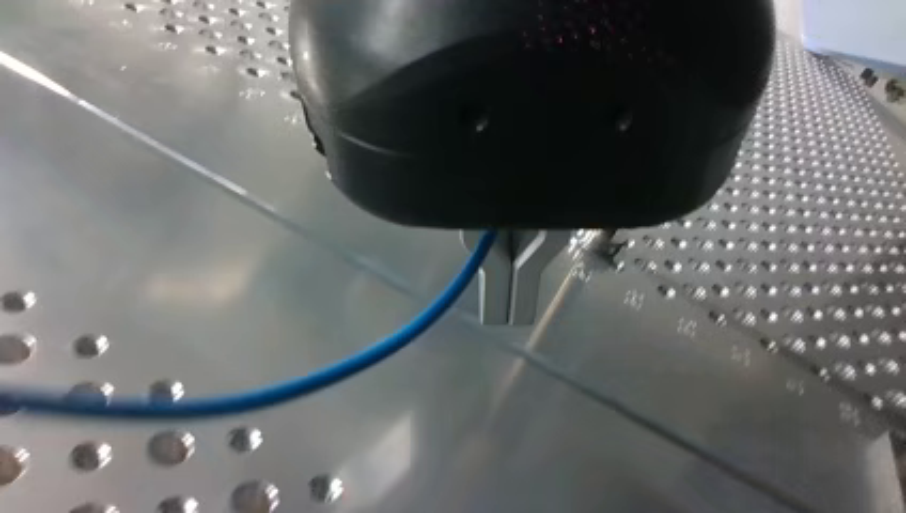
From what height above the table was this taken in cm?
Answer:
12cm
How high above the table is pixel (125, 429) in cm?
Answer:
0cm
